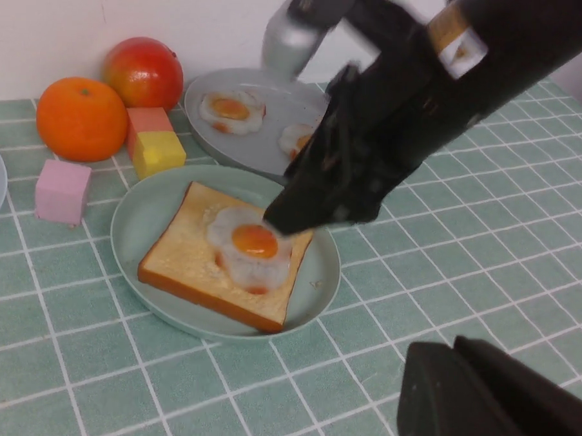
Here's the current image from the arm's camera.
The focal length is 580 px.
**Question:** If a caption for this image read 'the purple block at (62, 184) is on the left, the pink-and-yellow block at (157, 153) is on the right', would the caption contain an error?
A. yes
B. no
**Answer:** B

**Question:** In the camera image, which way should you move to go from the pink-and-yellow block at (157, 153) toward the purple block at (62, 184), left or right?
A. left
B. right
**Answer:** A

